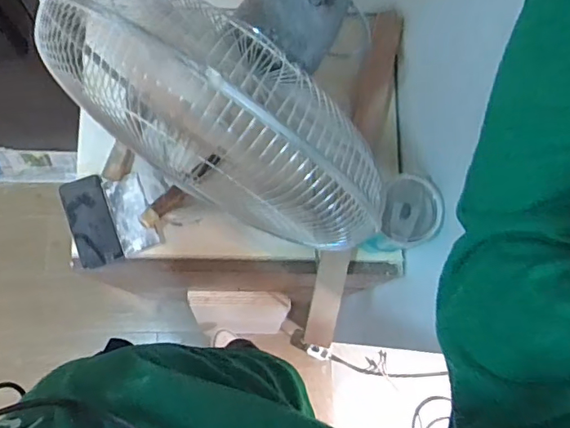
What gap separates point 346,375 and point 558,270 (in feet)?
5.446

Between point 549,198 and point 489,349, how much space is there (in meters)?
0.093

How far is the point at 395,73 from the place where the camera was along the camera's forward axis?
3.417 ft

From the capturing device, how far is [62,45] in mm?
533

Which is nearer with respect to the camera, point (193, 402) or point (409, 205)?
point (193, 402)

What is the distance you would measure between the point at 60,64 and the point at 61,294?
1523 mm

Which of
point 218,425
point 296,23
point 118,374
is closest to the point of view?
point 218,425

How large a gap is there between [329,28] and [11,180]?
1669 mm

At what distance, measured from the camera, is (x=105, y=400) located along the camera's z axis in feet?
1.274

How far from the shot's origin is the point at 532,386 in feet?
0.910

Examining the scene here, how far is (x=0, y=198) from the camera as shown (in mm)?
1875

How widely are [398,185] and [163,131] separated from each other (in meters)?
0.390

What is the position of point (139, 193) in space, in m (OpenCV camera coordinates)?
(-0.258, -0.035, 0.919)

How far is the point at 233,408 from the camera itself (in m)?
0.366

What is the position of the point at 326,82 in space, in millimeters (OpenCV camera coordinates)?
(70, -229, 941)

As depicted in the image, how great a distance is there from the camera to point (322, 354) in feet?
5.940

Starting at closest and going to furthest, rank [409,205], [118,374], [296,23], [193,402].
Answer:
1. [193,402]
2. [118,374]
3. [296,23]
4. [409,205]

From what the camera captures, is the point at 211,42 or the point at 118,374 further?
the point at 211,42

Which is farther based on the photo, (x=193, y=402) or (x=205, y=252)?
(x=205, y=252)

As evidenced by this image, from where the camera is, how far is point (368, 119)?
3.236 ft

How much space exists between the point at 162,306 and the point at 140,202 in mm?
1032

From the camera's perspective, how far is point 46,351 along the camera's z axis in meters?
1.847

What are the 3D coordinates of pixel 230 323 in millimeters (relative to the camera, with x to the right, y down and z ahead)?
(-183, 365, 1737)
